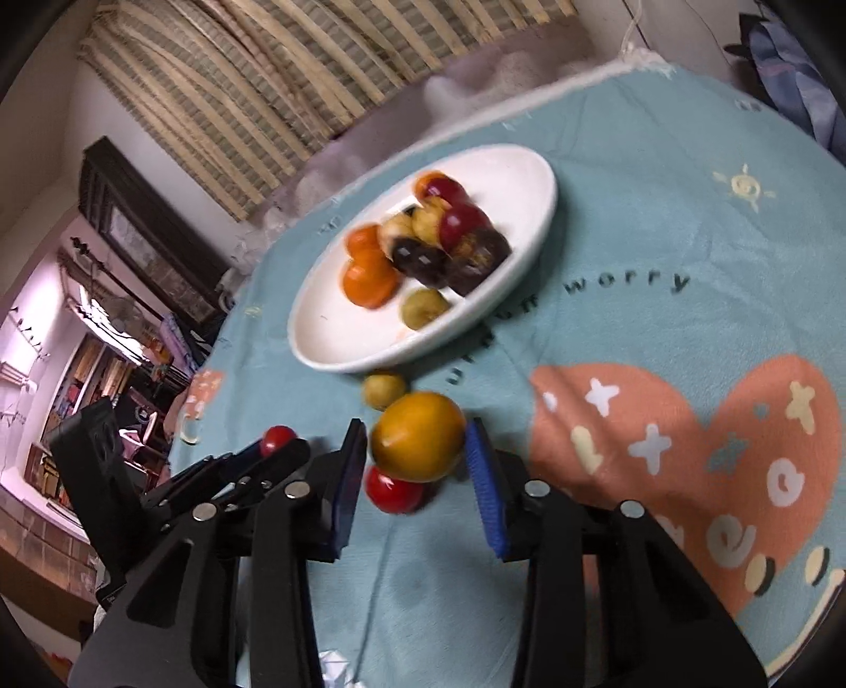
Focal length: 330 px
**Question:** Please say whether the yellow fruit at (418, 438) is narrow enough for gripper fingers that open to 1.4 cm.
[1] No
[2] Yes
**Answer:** [1]

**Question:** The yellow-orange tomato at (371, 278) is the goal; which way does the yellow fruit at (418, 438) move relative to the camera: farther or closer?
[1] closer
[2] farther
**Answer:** [2]

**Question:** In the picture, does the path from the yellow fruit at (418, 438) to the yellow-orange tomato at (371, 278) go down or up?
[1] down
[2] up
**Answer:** [2]

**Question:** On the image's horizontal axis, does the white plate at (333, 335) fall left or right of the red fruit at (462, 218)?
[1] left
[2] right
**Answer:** [1]

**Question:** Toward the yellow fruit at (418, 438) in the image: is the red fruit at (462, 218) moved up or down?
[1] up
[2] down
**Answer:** [2]

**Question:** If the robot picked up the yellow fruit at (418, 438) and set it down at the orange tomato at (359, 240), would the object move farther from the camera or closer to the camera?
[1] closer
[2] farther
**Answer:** [2]

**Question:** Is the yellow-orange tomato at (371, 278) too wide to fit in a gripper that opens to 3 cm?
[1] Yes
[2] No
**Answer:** [1]

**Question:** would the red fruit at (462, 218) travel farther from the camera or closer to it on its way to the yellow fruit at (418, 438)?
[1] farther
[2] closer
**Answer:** [2]

